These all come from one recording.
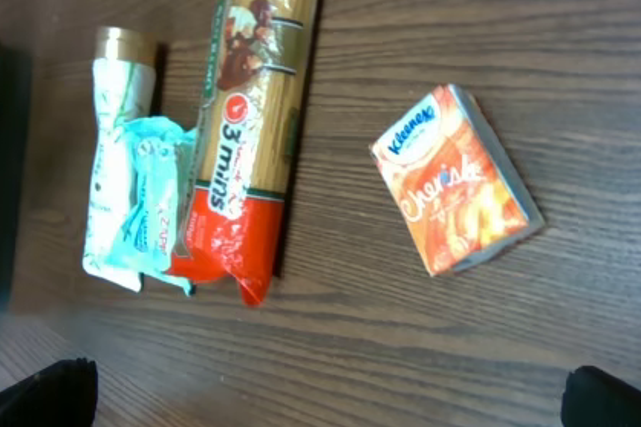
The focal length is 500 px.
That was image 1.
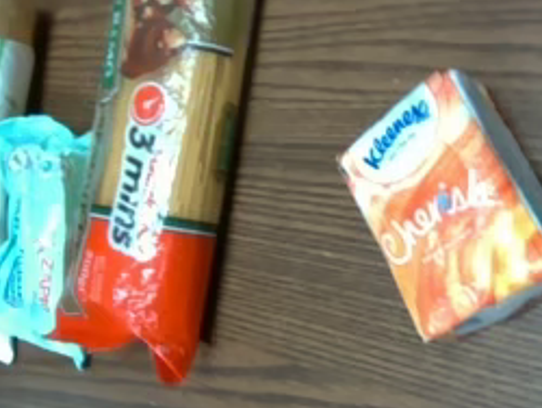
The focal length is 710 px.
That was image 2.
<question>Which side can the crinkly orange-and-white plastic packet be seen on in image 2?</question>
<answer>right</answer>
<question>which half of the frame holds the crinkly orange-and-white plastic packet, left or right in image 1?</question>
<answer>right</answer>
